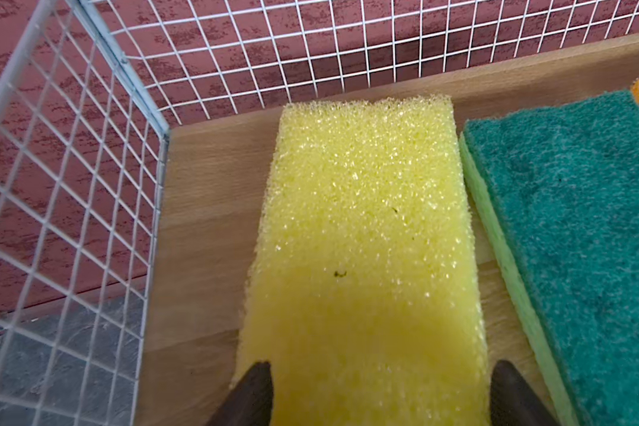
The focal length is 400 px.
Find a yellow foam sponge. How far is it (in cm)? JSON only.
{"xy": [363, 320], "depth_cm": 10.6}
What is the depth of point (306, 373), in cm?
9.9
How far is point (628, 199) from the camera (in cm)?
12.9
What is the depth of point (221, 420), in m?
0.07
